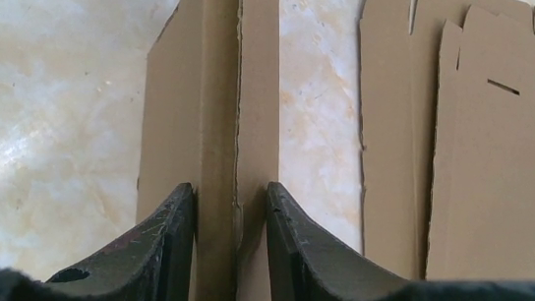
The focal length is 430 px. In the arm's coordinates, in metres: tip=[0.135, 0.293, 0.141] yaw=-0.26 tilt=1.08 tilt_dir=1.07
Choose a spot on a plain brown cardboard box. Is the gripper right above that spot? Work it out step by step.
Plain brown cardboard box: at (211, 107)
Going straight down, the gripper lands at: (230, 191)
Error right in the image ≈ -0.011 m
Error up in the image ≈ 0.026 m
Image right, in the arm's axes = (cos(yaw), sin(yaw)) = (cos(-0.26), sin(-0.26)) = (0.966, -0.257)
Image up, in the arm's axes = (-sin(yaw), cos(yaw)) = (0.257, 0.966)
Move = error right × image right + error up × image up = -0.011 × (0.966, -0.257) + 0.026 × (0.257, 0.966) = (-0.004, 0.028) m
New position = tip + move = (0.135, 0.293) + (-0.004, 0.028) = (0.131, 0.321) m
Distance to move = √((-0.004)² + 0.028²) = 0.028 m
Lined up (within 0.02 m)? 0.028 ≥ 0.02, so no
